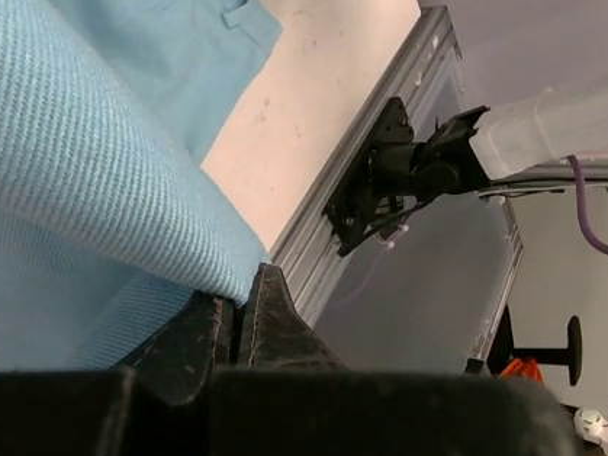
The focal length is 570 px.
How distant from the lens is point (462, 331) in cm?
96.9

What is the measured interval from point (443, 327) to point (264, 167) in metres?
0.491

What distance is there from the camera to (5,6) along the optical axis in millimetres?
82

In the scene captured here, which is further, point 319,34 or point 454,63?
point 454,63

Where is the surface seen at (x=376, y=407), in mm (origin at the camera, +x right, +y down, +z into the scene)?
(4, 10, 33)

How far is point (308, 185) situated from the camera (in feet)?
1.947

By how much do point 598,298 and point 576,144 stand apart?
2452mm

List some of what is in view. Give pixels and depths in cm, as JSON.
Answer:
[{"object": "cloth", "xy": [6, 150], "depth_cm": 8.4}]

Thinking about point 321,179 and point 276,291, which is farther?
point 321,179

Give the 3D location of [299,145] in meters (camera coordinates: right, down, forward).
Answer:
(-0.005, -0.083, 0.574)

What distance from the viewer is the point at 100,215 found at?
0.315 ft

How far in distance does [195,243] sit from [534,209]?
3157 millimetres

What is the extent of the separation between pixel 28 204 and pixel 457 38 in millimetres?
843

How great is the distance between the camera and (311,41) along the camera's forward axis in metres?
0.577

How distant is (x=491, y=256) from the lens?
1.056 meters

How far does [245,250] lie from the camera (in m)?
0.123

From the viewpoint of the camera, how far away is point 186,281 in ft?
0.371

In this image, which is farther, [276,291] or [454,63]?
[454,63]
